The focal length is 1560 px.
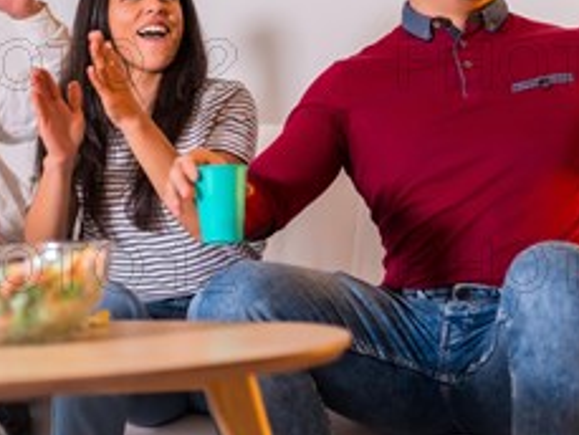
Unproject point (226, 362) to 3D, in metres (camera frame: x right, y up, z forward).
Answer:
(-0.05, -0.12, 1.27)

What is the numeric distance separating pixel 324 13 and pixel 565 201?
100 centimetres

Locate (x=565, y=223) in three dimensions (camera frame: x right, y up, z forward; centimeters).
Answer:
(38, -1, 222)

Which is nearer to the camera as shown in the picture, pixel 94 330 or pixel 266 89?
pixel 94 330

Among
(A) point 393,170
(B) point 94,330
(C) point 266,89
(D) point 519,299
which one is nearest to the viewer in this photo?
(B) point 94,330

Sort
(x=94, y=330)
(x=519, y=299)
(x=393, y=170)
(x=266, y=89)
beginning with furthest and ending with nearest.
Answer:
(x=266, y=89), (x=393, y=170), (x=519, y=299), (x=94, y=330)

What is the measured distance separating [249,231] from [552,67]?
50 cm

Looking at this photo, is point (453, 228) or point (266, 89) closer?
point (453, 228)

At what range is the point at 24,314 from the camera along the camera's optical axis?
1429 mm

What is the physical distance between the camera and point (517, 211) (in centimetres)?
219

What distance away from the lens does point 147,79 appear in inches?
97.2

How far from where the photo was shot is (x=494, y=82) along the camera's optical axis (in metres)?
2.26

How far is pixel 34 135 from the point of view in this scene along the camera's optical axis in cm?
278

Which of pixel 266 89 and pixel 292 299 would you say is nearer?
pixel 292 299

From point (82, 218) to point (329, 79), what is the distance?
18.1 inches

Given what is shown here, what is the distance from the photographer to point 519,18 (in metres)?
2.35

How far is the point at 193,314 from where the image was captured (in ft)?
6.72

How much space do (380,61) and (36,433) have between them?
2.57 feet

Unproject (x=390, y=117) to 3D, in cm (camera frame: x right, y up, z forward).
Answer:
(15, 14, 227)

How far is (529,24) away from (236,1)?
98 cm

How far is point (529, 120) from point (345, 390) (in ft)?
1.58

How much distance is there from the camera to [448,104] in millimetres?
2253

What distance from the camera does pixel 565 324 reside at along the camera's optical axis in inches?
72.5
